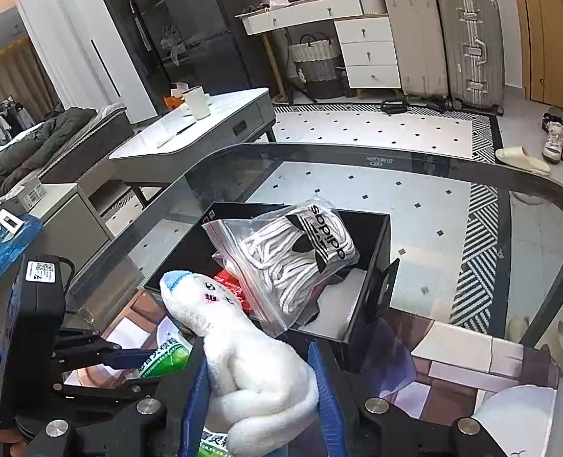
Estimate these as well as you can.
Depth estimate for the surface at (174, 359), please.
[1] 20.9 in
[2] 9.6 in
2
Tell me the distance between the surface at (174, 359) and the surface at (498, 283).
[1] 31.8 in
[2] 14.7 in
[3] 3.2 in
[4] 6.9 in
1
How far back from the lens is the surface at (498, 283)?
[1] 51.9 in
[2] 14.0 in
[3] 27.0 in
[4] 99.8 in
3
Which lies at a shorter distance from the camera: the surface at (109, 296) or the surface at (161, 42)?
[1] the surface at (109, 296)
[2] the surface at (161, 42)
1
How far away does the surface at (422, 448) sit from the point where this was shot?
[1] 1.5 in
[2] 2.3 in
2
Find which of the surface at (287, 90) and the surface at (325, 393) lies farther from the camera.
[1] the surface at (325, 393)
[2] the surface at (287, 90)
2
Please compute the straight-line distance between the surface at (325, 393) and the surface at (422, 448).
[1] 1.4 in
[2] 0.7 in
1
